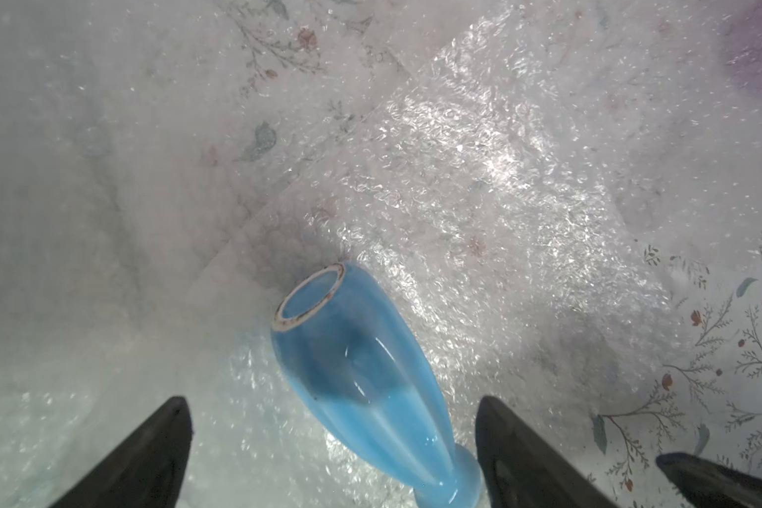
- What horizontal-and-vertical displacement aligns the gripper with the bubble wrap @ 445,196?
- 67 mm to the right; 9 mm up
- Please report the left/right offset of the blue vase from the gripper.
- 4 mm to the right
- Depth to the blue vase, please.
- 128 mm
